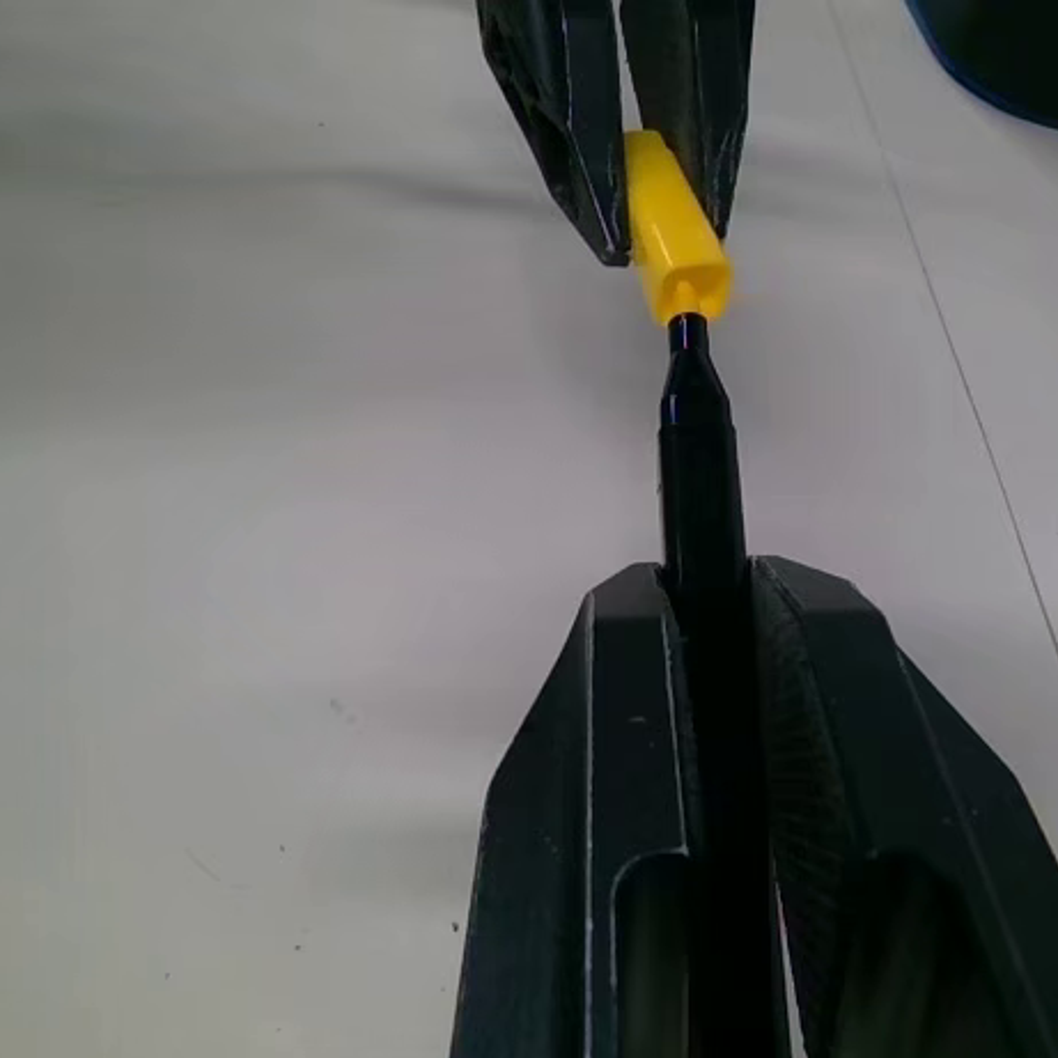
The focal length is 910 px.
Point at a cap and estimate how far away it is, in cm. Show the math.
Location: (675, 230)
Edge pixels: (632, 239), (703, 214)
Apparent span = sqrt((703 - 632)**2 + (239 - 214)**2) = 75 px
Actual span ~ 1.0 cm
Distance = focal length * actual span / apparent span = 910 * 1.0 / 75 = 12.1 cm
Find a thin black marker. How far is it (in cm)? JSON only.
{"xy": [698, 469], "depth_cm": 9.9}
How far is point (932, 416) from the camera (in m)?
0.293
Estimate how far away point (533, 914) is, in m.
0.057
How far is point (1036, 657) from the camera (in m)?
0.252
